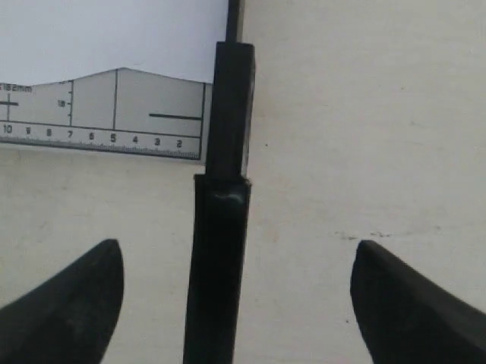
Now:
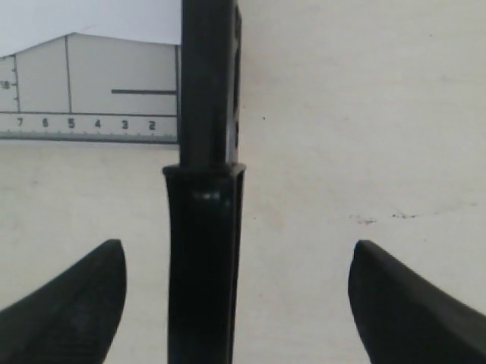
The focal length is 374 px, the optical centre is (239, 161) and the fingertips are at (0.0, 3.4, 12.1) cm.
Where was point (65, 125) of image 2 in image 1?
[108, 139]
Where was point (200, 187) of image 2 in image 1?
[221, 191]
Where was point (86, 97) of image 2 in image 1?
[128, 118]
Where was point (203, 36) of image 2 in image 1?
[230, 78]
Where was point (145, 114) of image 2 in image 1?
[175, 134]
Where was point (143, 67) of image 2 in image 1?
[176, 98]
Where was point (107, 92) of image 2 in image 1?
[146, 115]
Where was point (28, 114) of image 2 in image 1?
[78, 128]
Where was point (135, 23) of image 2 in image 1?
[174, 63]
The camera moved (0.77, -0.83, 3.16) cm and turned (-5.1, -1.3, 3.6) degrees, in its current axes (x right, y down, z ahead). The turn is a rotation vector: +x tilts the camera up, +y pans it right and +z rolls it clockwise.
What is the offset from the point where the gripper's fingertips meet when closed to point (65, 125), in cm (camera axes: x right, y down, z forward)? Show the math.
Match in image 1: (108, 139)
Lens distortion: small
With the camera's turn undone = (108, 139) rotated by (5.1, 1.3, -3.6) degrees = (114, 114)
Disparity in x = 114 - 65 = 49 px
Pixels from centre = 114 - 239 = -125 px
Depth = (focal length × move right - pixels from centre × move ahead) / disparity = (374 × 0.77 - (-125) × 3.16) / 49 = (287.98 - (-395)) / 49 = 682.98 / 49 = 13.9 cm
Right of the camera = (x - centre x) × depth / focal length = (65 - 239) × 13.9 / 374 = -6.5 cm
Down from the camera = (y - centre y) × depth / focal length = (125 - 161) × 13.9 / 374 = -1.3 cm
From the fingertips = (right, down, depth) - fingertips = (-6.5, -1.3, 13.9) - (0.0, 3.4, 12.1) = (-6.5, -4.7, 1.8) cm
If I closed now, would that point be between the fingertips? no
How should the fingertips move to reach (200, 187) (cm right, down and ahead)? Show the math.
Match in image 1: (221, 191)
Lens distortion: small
With the camera's turn undone = (221, 191) rotated by (5.1, 1.3, -3.6) degrees = (230, 158)
Disparity in x = 230 - 200 = 30 px
Pixels from centre = 230 - 239 = -9 px
Depth = (focal length × move right - pixels from centre × move ahead) / disparity = (374 × 0.77 - (-9) × 3.16) / 30 = (287.98 - (-28.44)) / 30 = 316.42 / 30 = 10.5 cm
Right of the camera = (x - centre x) × depth / focal length = (200 - 239) × 10.5 / 374 = -1.1 cm
Down from the camera = (y - centre y) × depth / focal length = (187 - 161) × 10.5 / 374 = 0.7 cm
From the fingertips = (right, down, depth) - fingertips = (-1.1, 0.7, 10.5) - (0.0, 3.4, 12.1) = (-1.1, -2.7, -1.6) cm
If I closed now, would that point be between the fingertips? no
